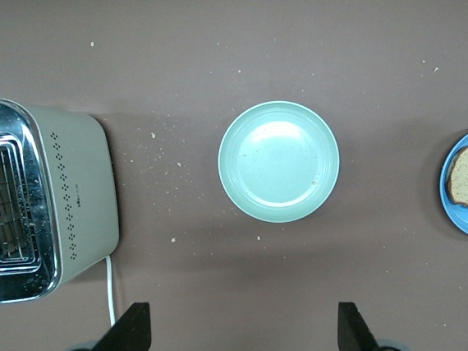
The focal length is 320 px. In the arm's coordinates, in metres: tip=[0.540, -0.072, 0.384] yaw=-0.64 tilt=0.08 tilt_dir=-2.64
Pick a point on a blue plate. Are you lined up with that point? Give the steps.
Blue plate: pixel (277, 151)
Going straight down, the gripper lands at: (266, 190)
Error right in the picture ≈ 0.021 m
Error up in the picture ≈ 0.064 m
Picture right, in the arm's axes = (cos(yaw), sin(yaw)) = (cos(-0.64), sin(-0.64)) = (0.802, -0.597)
Picture up, in the arm's axes = (-sin(yaw), cos(yaw)) = (0.597, 0.802)
Move = error right × picture right + error up × picture up = 0.021 × (0.802, -0.597) + 0.064 × (0.597, 0.802) = (0.055, 0.039) m
New position = tip + move = (0.540, -0.072) + (0.055, 0.039) = (0.595, -0.033) m
Length of the move = √(0.055² + 0.039²) = 0.067 m
Lined up (within 0.02 m)? 0.067 ≥ 0.02, so no
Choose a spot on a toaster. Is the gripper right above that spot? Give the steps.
Toaster: pixel (59, 215)
Going straight down, the gripper lands at: (266, 190)
Error right in the picture ≈ -0.249 m
Error up in the picture ≈ -0.001 m
Picture right, in the arm's axes = (cos(yaw), sin(yaw)) = (cos(-0.64), sin(-0.64)) = (0.802, -0.597)
Picture up, in the arm's axes = (-sin(yaw), cos(yaw)) = (0.597, 0.802)
Move = error right × picture right + error up × picture up = -0.249 × (0.802, -0.597) + (-0.001) × (0.597, 0.802) = (-0.200, 0.148) m
New position = tip + move = (0.540, -0.072) + (-0.200, 0.148) = (0.340, 0.076) m
Length of the move = √((-0.200)² + 0.148²) = 0.249 m
Lined up (within 0.02 m)? 0.249 ≥ 0.02, so no
